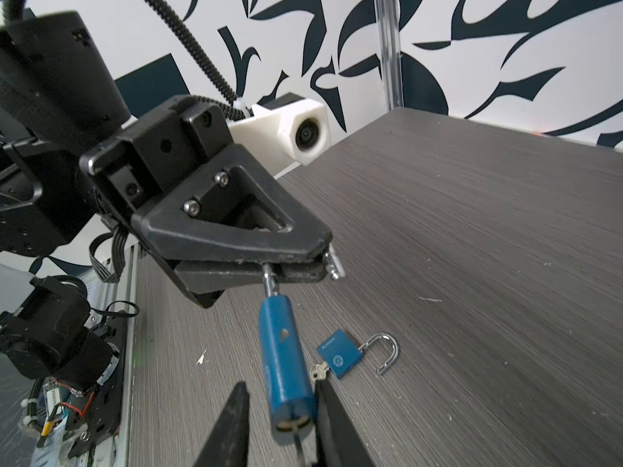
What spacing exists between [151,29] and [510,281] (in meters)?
0.658

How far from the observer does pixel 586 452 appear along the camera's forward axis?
21.9cm

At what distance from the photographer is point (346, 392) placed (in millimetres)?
284

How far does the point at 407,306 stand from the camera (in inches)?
13.17

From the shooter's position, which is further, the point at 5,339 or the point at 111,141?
the point at 5,339

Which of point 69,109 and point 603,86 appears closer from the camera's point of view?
point 69,109

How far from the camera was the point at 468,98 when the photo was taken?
0.617 m

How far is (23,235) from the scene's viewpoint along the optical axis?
18.3cm

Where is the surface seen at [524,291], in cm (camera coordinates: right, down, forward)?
(21.9, 5.7, 31.4)

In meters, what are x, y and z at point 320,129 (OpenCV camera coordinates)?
(0.005, -0.067, 0.196)

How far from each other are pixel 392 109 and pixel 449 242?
50.5 cm

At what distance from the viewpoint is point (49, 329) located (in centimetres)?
28.6

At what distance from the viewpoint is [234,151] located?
0.472 ft

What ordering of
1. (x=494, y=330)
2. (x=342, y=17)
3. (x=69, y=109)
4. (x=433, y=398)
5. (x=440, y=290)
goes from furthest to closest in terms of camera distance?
(x=342, y=17), (x=440, y=290), (x=494, y=330), (x=433, y=398), (x=69, y=109)

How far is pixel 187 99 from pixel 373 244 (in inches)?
13.00

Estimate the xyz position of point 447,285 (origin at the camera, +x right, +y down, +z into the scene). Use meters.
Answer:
(0.155, 0.057, 0.342)

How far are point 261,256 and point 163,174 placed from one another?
64 mm

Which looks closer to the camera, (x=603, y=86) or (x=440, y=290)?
(x=440, y=290)

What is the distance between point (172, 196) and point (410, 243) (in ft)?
1.125

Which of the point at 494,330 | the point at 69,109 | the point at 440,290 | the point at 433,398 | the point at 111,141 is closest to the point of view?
the point at 111,141

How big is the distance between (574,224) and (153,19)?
693 millimetres

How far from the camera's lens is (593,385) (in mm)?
246

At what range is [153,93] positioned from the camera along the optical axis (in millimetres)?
521
